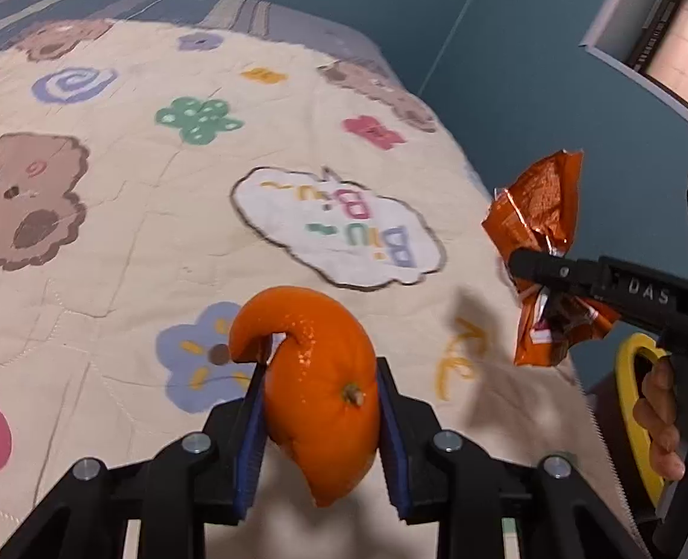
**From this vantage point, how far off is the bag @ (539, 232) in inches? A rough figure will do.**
Around 8 in

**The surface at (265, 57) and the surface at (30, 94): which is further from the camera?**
The surface at (265, 57)

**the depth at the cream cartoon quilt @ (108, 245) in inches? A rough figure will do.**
Around 9 in

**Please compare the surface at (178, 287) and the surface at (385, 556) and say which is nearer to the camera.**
The surface at (385, 556)

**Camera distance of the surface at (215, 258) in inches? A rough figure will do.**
Around 10 in

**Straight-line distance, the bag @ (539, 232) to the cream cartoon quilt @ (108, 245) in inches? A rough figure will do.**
Around 11 in

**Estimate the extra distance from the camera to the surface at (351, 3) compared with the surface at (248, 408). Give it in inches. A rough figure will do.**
Around 45 in

